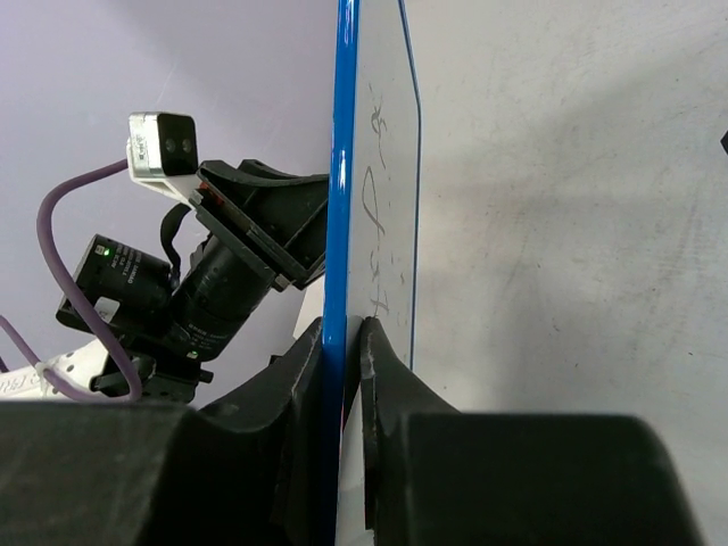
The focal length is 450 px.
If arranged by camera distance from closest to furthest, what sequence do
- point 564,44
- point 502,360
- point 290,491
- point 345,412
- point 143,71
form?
point 290,491 < point 345,412 < point 502,360 < point 564,44 < point 143,71

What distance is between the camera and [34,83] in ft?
2.152

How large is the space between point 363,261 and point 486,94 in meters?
0.435

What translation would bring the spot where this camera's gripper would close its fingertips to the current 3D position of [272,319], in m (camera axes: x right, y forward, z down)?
(-0.173, 0.719, 0.060)

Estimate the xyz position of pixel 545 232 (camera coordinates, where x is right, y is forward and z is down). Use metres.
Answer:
(0.150, 0.369, -0.039)

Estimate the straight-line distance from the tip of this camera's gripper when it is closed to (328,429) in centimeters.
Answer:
4.7

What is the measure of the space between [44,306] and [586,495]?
84.7cm

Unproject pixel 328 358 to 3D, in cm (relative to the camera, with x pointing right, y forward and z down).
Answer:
(-0.9, 11.0, 2.0)

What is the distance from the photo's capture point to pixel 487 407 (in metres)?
0.374

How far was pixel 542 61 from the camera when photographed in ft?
1.403

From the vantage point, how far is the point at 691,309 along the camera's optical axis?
0.257 m

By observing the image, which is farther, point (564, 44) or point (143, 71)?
point (143, 71)

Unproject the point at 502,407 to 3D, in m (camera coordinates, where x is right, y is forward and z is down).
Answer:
(0.112, 0.360, 0.104)

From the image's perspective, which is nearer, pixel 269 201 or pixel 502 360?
pixel 269 201

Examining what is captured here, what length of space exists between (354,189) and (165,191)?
0.224 m

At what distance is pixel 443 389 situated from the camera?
1.410 ft

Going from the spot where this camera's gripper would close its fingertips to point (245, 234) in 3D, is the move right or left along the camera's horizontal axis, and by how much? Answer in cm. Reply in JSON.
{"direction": "left", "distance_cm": 7.2}

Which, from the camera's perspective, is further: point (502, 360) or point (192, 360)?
point (502, 360)

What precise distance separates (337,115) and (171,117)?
0.745 feet

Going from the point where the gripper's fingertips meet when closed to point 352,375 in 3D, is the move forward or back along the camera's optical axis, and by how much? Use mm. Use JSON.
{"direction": "back", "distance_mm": 32}

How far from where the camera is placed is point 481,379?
0.388 m

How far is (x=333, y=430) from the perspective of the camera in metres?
0.106

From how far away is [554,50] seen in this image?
0.416m

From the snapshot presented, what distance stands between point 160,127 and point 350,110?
0.221 metres

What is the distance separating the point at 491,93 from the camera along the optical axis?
48.6 cm

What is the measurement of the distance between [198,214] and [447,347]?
0.872 ft

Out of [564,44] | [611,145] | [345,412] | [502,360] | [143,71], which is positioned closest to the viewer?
[345,412]
